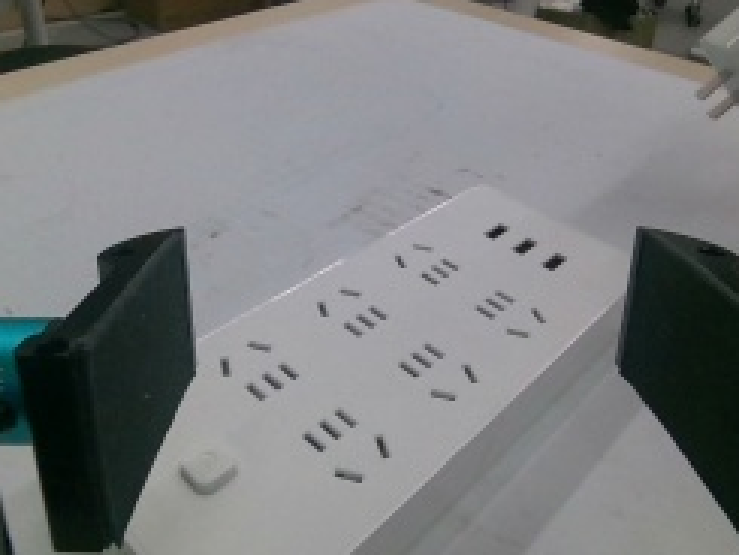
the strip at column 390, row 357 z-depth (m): 0.216
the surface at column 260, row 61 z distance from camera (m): 0.499
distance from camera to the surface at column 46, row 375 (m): 0.070
